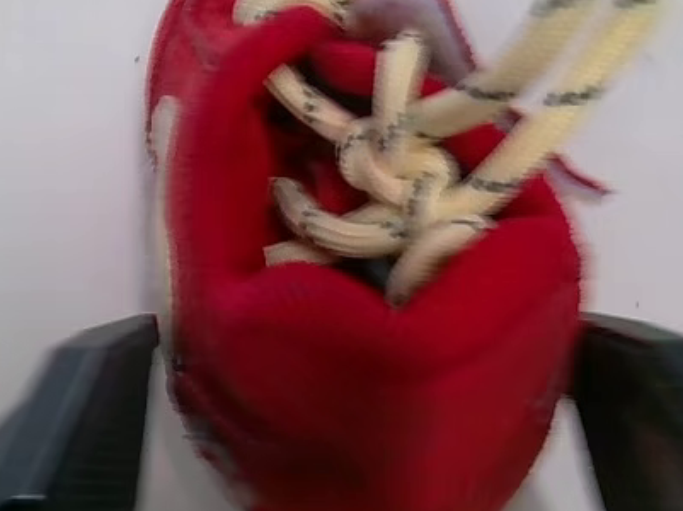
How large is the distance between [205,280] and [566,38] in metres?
0.049

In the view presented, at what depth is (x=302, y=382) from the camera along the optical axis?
0.232ft

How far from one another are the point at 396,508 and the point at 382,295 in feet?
0.083

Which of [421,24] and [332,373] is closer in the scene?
[332,373]

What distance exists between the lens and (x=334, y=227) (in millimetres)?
85

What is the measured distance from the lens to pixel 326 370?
0.069 meters

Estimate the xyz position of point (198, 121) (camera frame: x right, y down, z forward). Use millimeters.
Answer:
(-18, -16, 81)

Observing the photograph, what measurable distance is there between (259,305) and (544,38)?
0.145ft

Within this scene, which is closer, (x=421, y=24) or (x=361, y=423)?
(x=361, y=423)

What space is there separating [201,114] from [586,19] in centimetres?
4.5

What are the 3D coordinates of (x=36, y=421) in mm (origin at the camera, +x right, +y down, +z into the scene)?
(-32, 17, 65)

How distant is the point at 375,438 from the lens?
0.071 metres

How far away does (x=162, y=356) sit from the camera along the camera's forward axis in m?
0.099

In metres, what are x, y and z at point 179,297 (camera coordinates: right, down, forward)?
(-0.020, 0.005, 0.081)

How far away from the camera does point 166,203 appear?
0.083 metres

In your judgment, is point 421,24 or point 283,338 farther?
point 421,24

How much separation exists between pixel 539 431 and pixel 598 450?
1.1 centimetres

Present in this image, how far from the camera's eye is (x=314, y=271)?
0.072 meters

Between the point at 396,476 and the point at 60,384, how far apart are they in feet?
0.128

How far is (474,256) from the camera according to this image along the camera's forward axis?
7.8cm

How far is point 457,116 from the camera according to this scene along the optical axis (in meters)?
0.084
